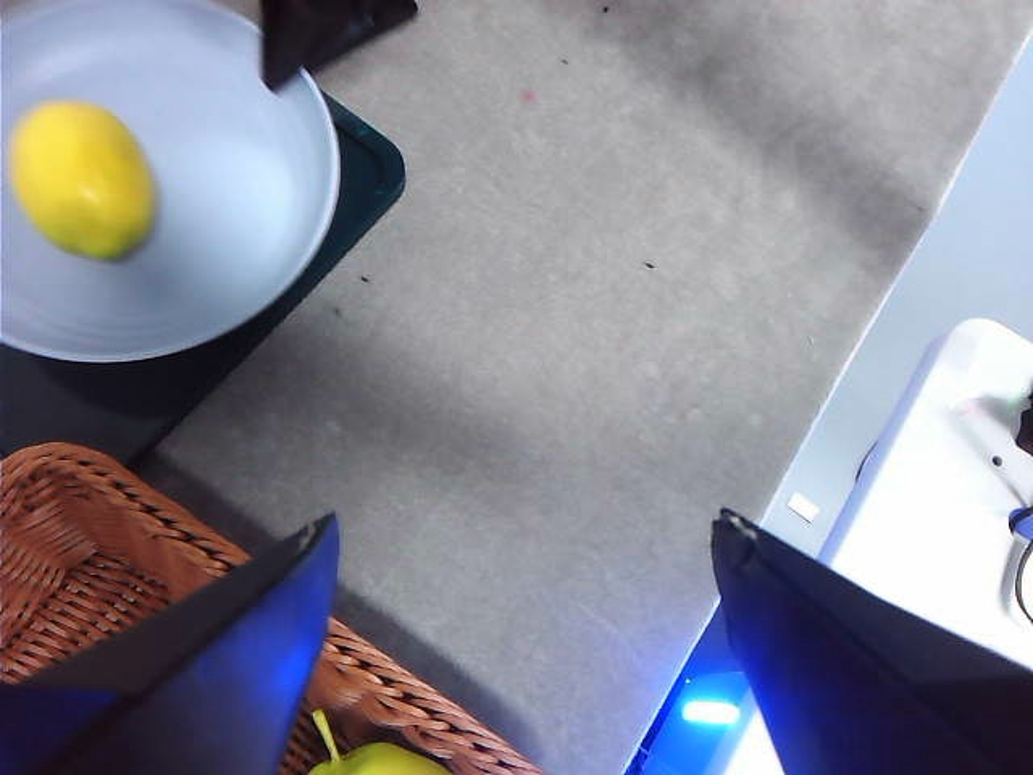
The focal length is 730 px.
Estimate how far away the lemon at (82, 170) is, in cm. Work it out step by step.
Physical size ≈ 7.2 cm
Edges: (82, 102), (82, 254)
Size in the image = 254 − 102 = 152 px
Depth = focal length × physical size / size in the image = 730 × 7.2 / 152 = 34.6 cm
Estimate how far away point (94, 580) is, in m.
0.342
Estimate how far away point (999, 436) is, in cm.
41.8
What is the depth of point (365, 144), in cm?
43.4
